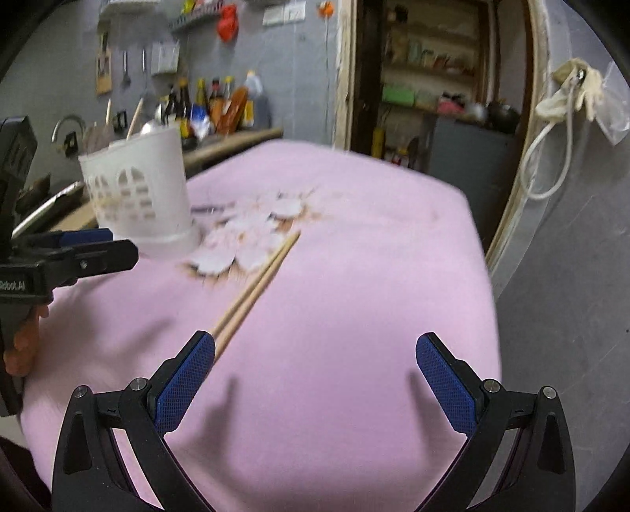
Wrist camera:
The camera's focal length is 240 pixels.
Query: Say which is nearer to the lens: the point at (281, 175) or the doorway at (433, 79).
Result: the point at (281, 175)
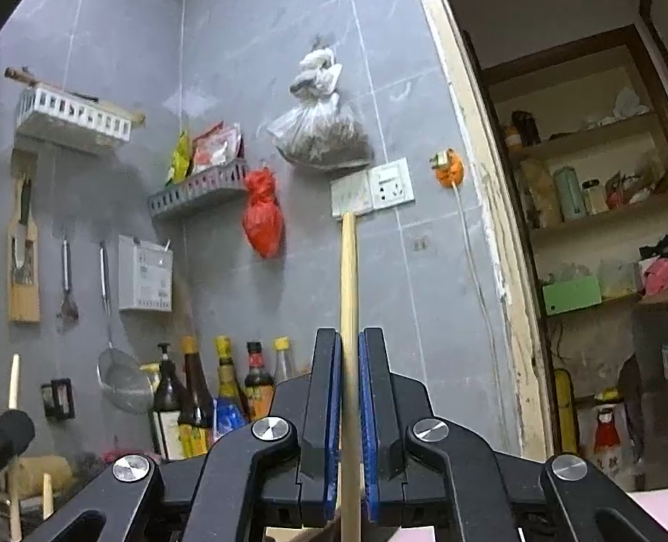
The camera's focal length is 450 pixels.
Query: Say which is nearer to the lens: the doorway at (639, 190) or the point at (239, 68).
Result: the point at (239, 68)
